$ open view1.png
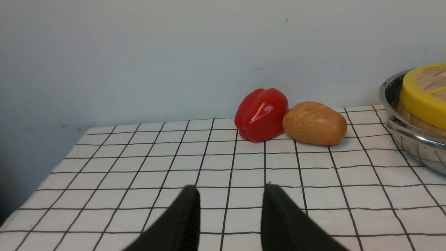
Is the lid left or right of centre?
right
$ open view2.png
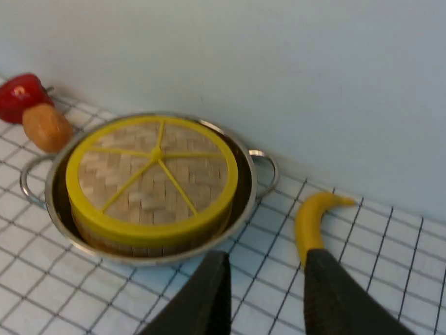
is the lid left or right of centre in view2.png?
left
